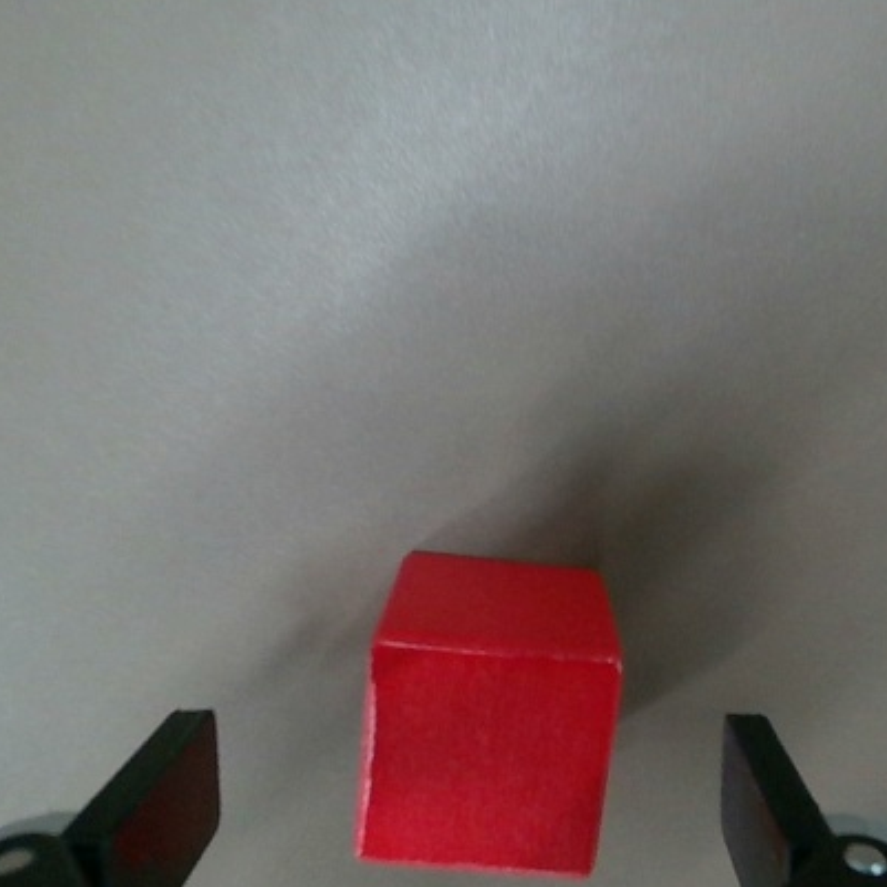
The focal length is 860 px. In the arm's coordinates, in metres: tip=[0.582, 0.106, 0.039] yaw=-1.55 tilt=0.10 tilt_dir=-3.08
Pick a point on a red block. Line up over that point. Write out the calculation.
Red block: pixel (487, 715)
Going straight down, the gripper lands at: (472, 734)
Gap right in the image ~ 0.003 m
Gap up in the image ~ 0.011 m
Image right, in the arm's axes = (cos(yaw), sin(yaw)) = (cos(-1.55), sin(-1.55)) = (0.021, -1.000)
Image up, in the arm's axes = (-sin(yaw), cos(yaw)) = (1.000, 0.021)
Move = gap right * image right + gap up * image up = 0.003 * (0.021, -1.000) + 0.011 * (1.000, 0.021) = (0.011, -0.003) m
New position = tip + move = (0.582, 0.106) + (0.011, -0.003) = (0.593, 0.103) m
Length of the move = sqrt(0.011**2 + (-0.003)**2) = 0.011 m
Lined up before moving (within 0.02 m)? 0.011 < 0.02, so yes
